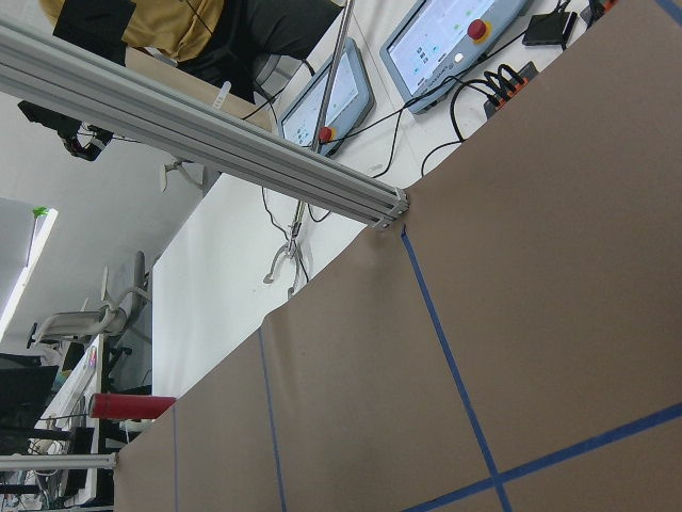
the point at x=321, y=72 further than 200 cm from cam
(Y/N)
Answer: N
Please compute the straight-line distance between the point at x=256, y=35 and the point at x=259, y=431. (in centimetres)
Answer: 114.8 cm
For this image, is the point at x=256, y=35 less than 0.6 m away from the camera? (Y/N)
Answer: N
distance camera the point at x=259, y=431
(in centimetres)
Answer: 89.7 cm
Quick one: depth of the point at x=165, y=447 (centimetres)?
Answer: 118.7 cm
